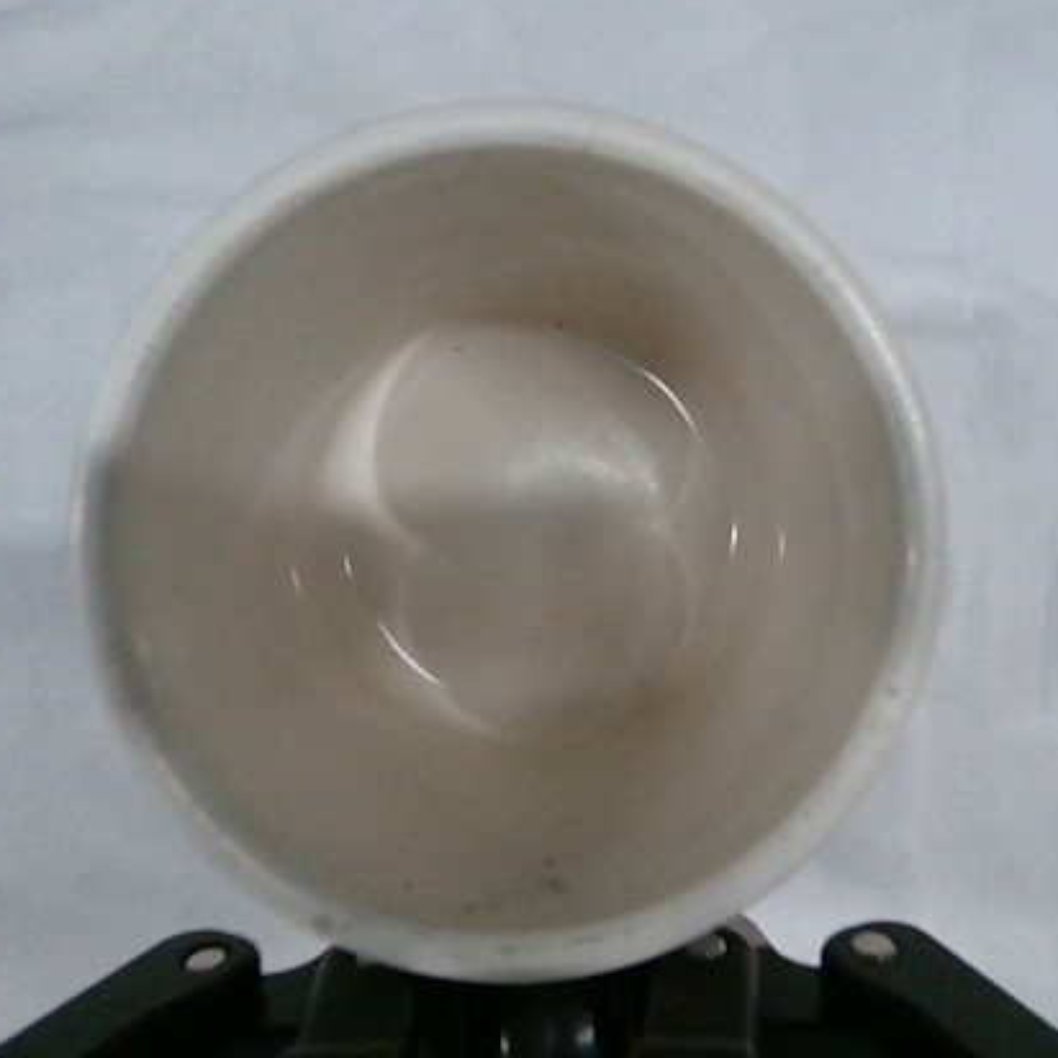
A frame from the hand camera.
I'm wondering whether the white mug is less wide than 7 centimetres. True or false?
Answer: False.
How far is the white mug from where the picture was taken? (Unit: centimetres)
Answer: I'd say 18.3 centimetres.
